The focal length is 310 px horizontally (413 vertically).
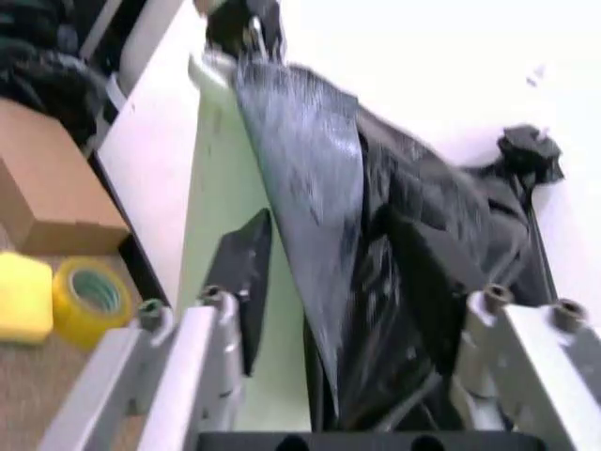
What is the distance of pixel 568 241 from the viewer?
0.376m

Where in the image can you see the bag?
(376, 255)

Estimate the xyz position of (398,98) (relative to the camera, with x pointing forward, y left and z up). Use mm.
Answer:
(489, -165, 157)

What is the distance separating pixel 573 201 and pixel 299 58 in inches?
17.76

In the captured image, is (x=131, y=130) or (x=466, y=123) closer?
(x=466, y=123)

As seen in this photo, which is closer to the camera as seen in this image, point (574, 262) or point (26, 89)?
point (574, 262)

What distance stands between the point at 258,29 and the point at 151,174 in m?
0.525

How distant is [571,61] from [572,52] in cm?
1.0

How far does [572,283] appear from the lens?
36.8 centimetres

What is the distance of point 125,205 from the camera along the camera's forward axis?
28.18 inches

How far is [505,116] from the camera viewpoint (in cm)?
42.4

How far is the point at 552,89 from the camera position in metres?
0.406

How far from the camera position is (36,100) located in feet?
2.367

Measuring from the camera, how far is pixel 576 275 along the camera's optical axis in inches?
14.51

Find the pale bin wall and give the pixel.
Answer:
(211, 216)

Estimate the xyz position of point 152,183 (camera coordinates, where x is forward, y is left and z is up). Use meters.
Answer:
(0.688, 0.324, 0.076)

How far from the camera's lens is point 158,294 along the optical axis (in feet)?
2.060

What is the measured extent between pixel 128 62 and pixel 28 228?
2.594 feet
